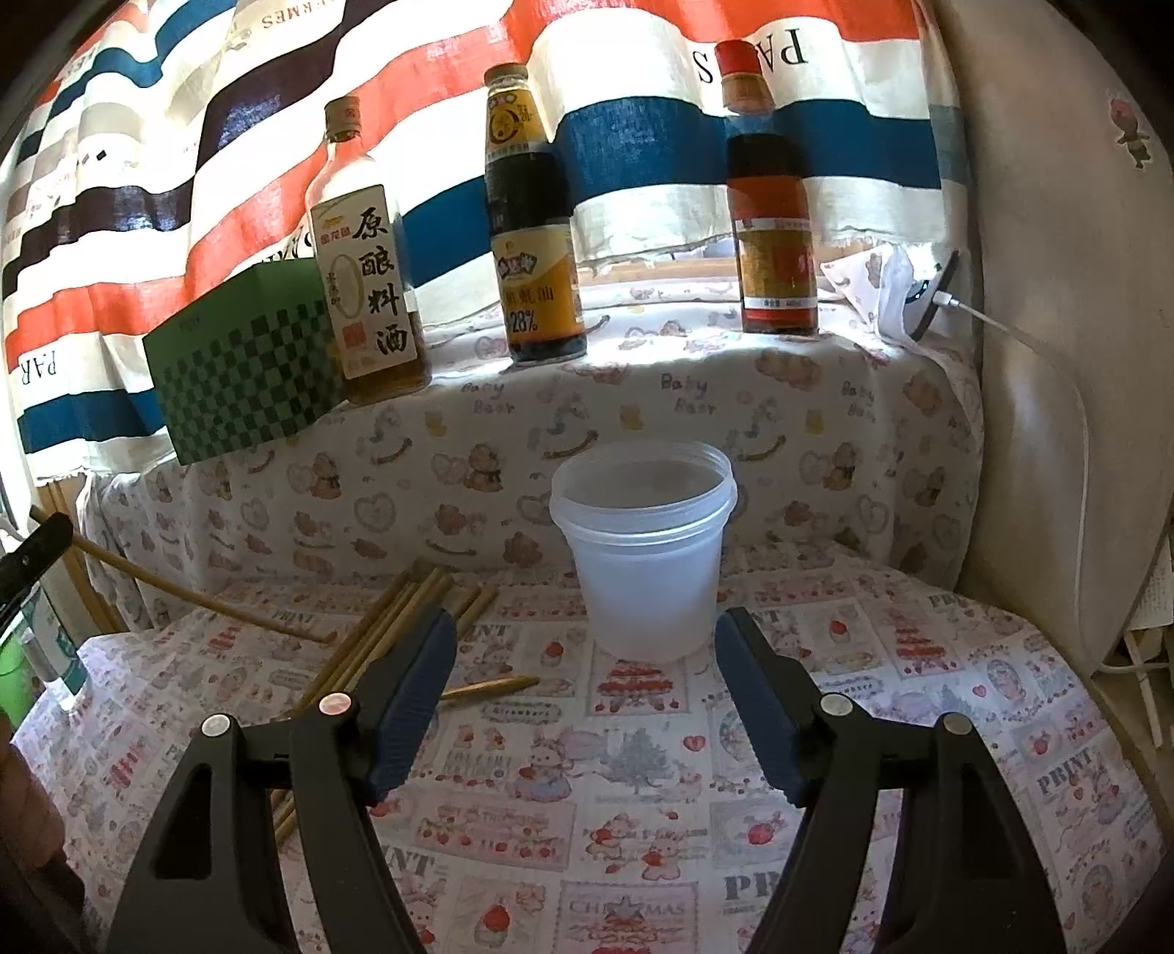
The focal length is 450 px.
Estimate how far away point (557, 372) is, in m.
0.284
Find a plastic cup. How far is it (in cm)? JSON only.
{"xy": [645, 558], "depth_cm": 20.4}
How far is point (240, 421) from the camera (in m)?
0.274
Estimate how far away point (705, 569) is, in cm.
22.0
